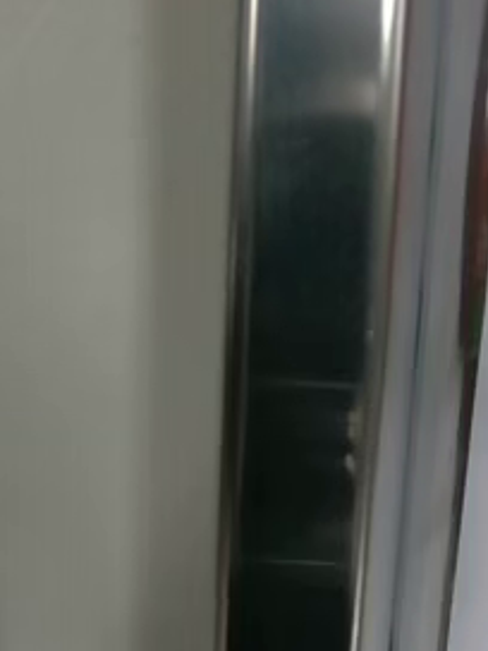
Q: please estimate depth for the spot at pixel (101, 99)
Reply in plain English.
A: The spot at pixel (101, 99) is at a depth of 9.7 cm.
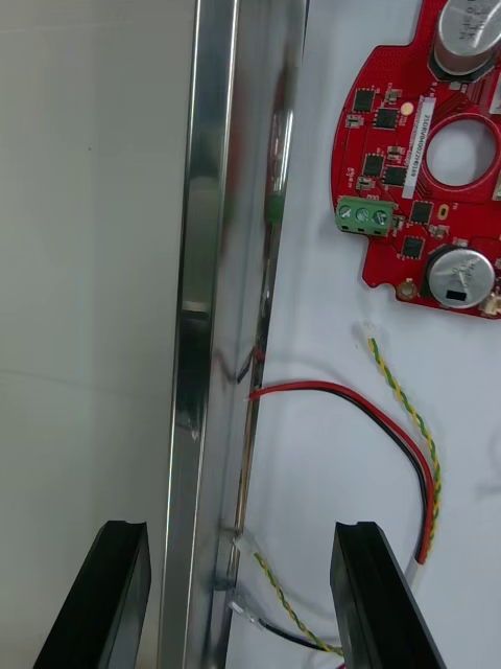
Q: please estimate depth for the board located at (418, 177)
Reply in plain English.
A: The board located at (418, 177) is at a depth of 12.2 cm.
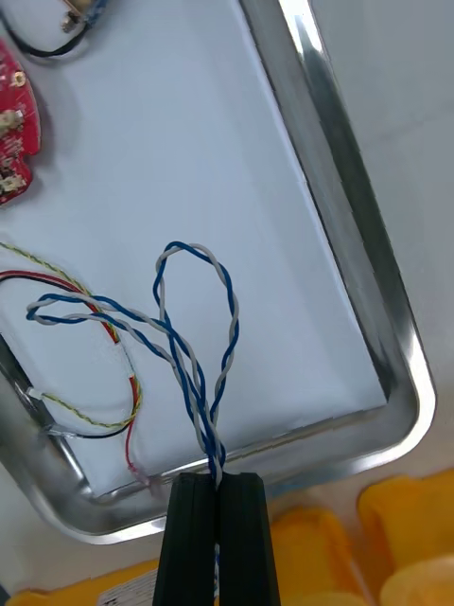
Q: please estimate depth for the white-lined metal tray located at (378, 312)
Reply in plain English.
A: The white-lined metal tray located at (378, 312) is at a depth of 19.9 cm.
